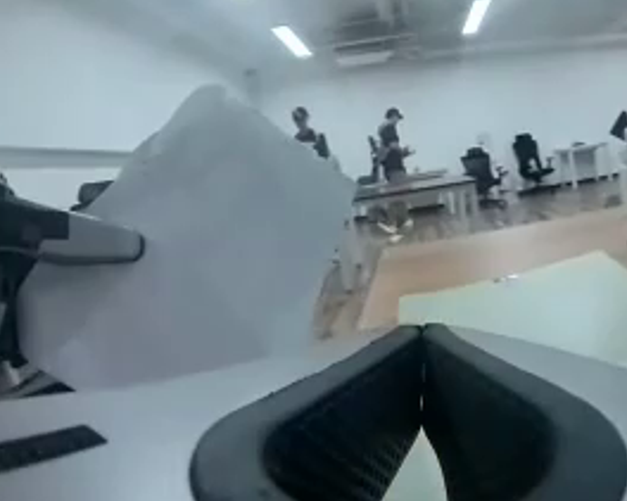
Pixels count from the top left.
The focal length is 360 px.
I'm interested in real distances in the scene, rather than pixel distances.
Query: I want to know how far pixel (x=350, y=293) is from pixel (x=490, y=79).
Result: 4.31 m or so.
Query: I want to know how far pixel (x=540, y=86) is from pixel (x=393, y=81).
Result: 2.50 m or so.
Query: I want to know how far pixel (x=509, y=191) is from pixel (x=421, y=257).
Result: 5.36 m or so.
